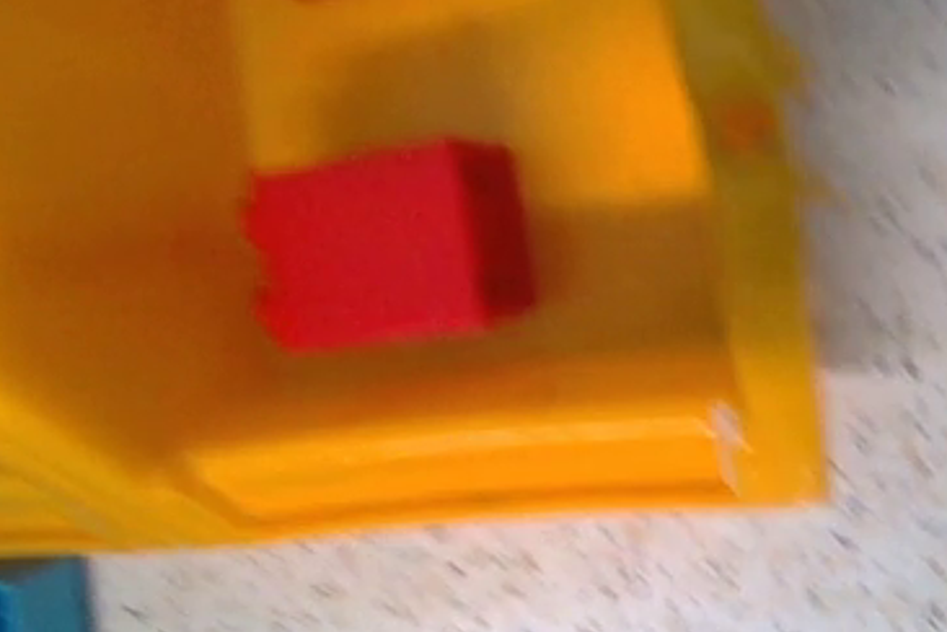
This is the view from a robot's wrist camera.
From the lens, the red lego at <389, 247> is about 168 mm away.
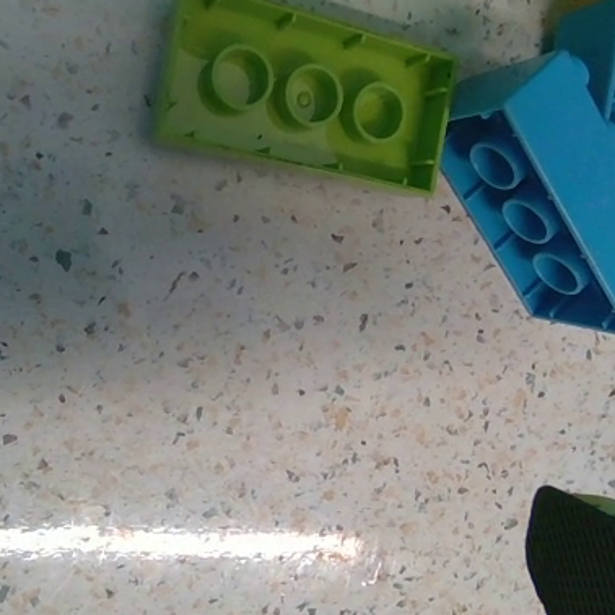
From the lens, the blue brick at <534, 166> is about 129 mm away.
